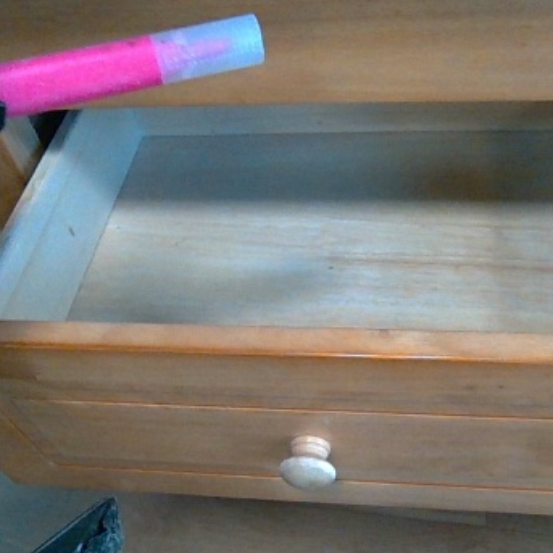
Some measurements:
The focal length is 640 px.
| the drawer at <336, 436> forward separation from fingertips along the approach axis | 15.6 centimetres. |
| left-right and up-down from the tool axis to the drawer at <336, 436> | 0.1 centimetres to the left / 9.8 centimetres down. |
